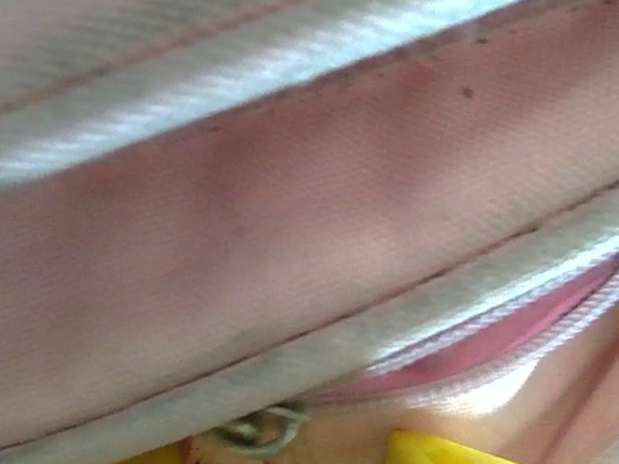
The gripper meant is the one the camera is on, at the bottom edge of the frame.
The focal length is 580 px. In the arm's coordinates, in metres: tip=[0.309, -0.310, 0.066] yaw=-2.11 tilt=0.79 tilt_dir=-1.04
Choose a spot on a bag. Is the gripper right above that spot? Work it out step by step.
Bag: pixel (370, 167)
Going straight down, the gripper lands at: (285, 462)
Gap right in the image ~ -0.006 m (measured parallel to the ground, though from here the point appears right of the landing spot)
Gap up in the image ~ 0.037 m
Image right, in the arm's axes = (cos(yaw), sin(yaw)) = (cos(-2.11), sin(-2.11)) = (-0.513, -0.858)
Image up, in the arm's axes = (-sin(yaw), cos(yaw)) = (0.858, -0.513)
Move = gap right * image right + gap up * image up = -0.006 * (-0.513, -0.858) + 0.037 * (0.858, -0.513) = (0.035, -0.014) m
New position = tip + move = (0.309, -0.310) + (0.035, -0.014) = (0.344, -0.324) m
Length of the move = sqrt(0.035**2 + (-0.014)**2) = 0.038 m
Lined up (within 0.02 m)? 0.038 >= 0.02, so no
